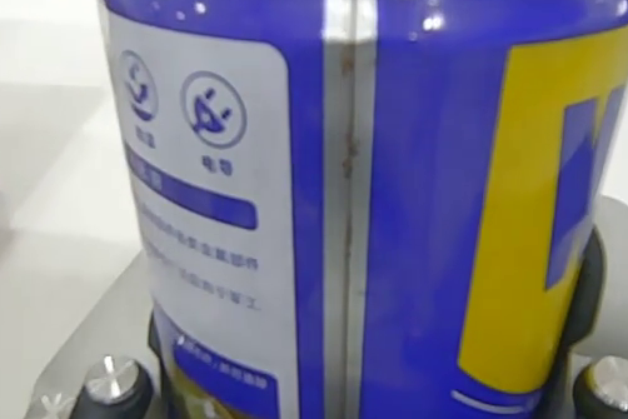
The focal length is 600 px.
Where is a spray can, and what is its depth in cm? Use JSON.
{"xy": [375, 21], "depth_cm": 5.4}
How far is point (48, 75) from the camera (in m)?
0.39
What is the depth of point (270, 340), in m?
0.07
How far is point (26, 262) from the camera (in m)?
0.27
